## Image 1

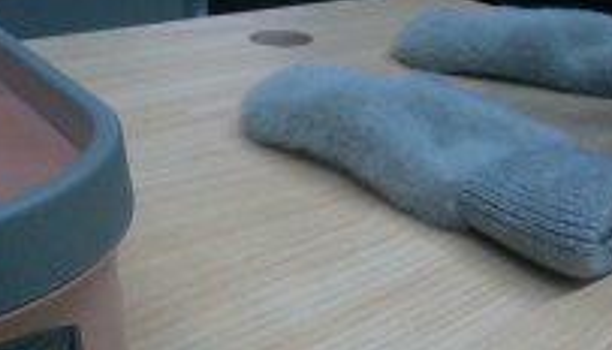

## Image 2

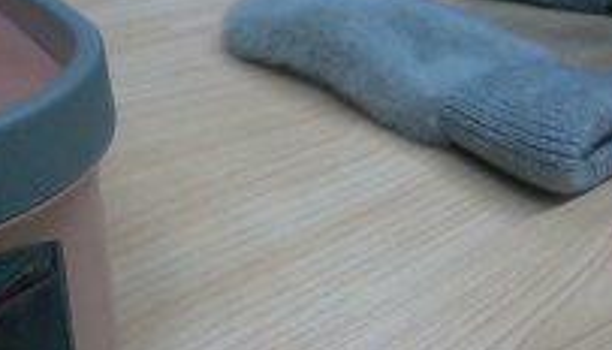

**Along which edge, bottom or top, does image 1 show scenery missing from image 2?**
top

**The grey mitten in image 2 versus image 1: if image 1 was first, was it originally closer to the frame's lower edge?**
yes

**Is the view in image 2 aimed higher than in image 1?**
no

